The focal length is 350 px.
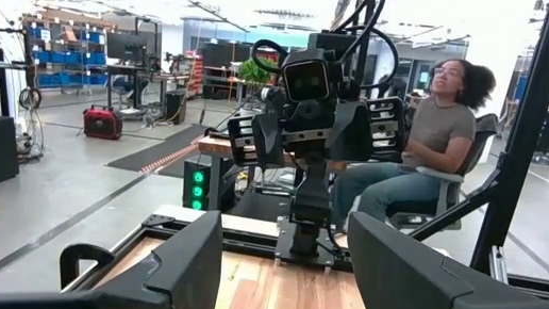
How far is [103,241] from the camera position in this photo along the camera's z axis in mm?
2139

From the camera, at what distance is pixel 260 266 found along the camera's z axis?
0.696 metres

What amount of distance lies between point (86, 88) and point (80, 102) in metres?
0.261

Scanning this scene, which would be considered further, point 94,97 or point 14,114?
point 94,97

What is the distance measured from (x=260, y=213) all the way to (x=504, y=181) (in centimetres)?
190.1

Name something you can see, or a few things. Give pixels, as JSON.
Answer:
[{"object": "person", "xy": [431, 134]}]

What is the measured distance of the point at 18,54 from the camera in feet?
11.895

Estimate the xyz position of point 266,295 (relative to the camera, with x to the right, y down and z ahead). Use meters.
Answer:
(-0.015, 0.255, 0.612)

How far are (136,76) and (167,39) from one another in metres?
0.725

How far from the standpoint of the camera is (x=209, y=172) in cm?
231.2

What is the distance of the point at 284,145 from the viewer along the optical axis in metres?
0.376

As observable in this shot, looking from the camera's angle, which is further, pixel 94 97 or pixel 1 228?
pixel 94 97

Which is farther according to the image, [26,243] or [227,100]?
[227,100]

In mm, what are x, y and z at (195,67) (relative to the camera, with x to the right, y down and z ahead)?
(-1215, -1320, 5270)

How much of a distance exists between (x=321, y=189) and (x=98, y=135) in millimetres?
4326

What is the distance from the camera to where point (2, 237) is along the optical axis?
2.041 meters

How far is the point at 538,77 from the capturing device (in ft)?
1.984

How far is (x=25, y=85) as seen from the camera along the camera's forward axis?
11.923 feet
